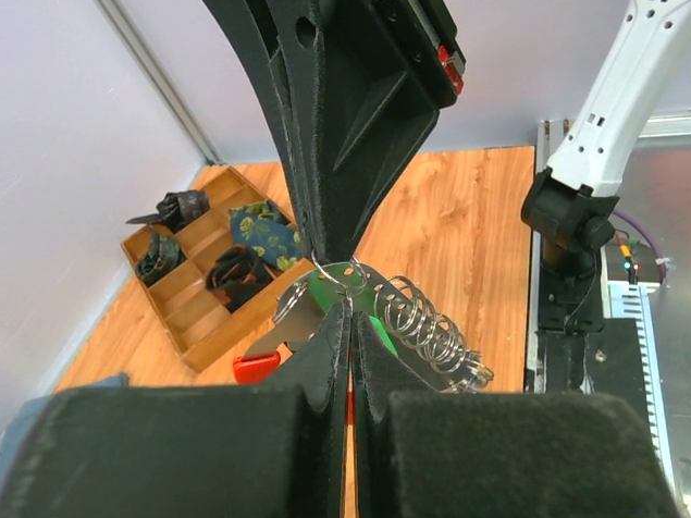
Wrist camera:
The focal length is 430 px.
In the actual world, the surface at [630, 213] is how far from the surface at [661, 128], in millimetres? 186 millimetres or so.
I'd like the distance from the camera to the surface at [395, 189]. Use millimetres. Approximately 740 millimetres.
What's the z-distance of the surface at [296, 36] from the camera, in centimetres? Roughly 13.9 centimetres.
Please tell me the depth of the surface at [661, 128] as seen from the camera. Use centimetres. The camera is 64.4 centimetres from the surface at [661, 128].
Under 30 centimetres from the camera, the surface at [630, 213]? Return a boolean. false
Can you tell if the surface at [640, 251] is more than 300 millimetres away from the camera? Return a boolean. true
